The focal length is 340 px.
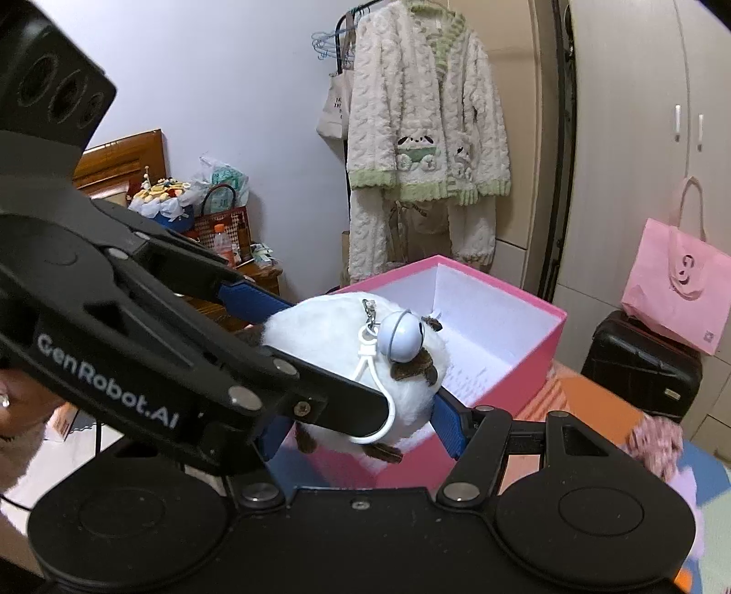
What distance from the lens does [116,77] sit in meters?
0.788

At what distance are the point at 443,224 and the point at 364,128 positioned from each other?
0.653 metres

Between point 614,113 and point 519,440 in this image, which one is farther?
point 614,113

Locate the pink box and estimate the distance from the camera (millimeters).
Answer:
[544, 338], 298 millimeters

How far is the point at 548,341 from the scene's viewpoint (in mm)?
308

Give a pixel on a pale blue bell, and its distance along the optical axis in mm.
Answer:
(401,337), 114 mm

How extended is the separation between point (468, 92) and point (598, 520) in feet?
3.746

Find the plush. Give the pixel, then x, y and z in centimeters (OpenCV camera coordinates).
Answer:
(338,338), at (-0.7, 0.8, 12.4)

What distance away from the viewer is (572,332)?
3.194ft

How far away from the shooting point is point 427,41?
2.416 feet

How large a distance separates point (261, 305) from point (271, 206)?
135.4 cm

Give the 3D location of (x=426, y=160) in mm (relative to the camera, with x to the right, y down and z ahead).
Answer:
(191, -445, 880)

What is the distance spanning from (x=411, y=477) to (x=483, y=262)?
115.2 cm

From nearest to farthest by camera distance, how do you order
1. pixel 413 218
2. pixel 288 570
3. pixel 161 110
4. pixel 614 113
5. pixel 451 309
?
1. pixel 288 570
2. pixel 451 309
3. pixel 614 113
4. pixel 161 110
5. pixel 413 218

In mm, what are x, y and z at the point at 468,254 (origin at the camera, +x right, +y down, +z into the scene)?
(411, -237, 1222)

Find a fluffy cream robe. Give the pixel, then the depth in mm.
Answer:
(425, 137), 846 mm

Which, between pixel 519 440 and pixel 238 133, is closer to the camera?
pixel 519 440

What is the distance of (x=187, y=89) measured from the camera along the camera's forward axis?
966 mm

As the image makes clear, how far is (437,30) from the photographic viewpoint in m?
0.736

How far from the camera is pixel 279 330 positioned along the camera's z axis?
13.2 centimetres

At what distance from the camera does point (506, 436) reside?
3.19 inches
